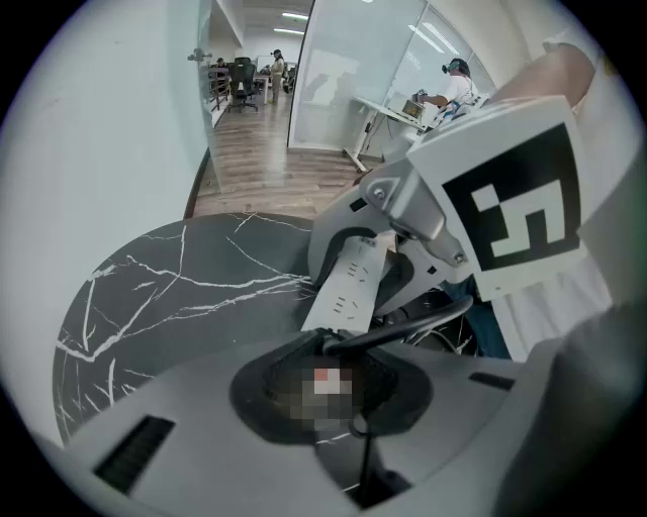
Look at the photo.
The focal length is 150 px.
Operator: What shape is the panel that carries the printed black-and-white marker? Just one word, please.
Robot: Square
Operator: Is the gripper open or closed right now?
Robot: It's hard to tell, because the gripper's tips aren't clearly visible.
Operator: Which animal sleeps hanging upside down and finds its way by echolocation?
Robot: A bat
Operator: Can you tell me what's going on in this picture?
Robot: A wide-angle view from a gripper device shows a dark table with white veins, a white panel with a black-and-white marker, and people in an office beyond a glass wall.
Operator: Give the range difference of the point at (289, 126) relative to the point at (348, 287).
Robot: 1.387 metres
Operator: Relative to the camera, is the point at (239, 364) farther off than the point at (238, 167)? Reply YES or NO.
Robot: NO
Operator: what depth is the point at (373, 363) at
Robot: 0.067 metres
